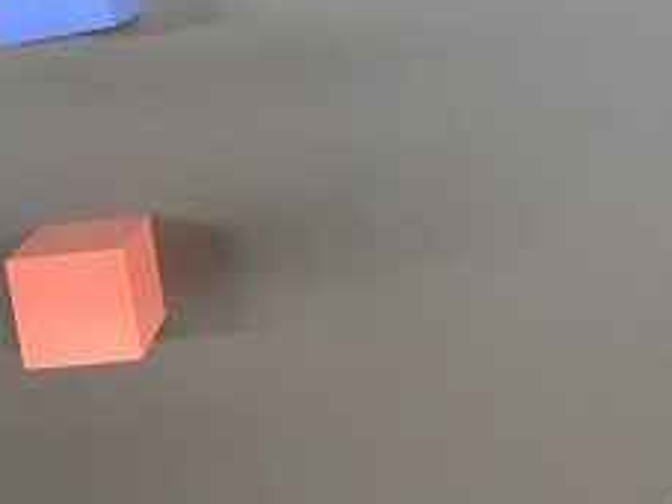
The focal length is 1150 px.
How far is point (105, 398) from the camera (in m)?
0.659
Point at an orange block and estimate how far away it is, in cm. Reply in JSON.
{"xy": [84, 292], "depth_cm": 58.7}
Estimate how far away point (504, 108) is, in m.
0.619
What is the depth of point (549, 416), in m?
0.658
